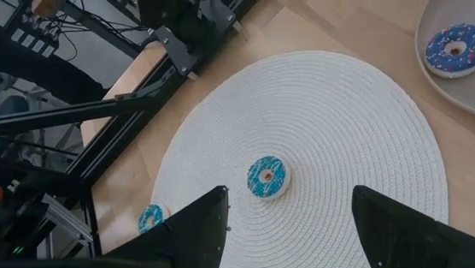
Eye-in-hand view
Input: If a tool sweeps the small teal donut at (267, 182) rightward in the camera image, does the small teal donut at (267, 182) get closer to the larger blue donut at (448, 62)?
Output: yes
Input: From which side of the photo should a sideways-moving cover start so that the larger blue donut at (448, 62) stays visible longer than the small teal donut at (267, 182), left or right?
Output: left
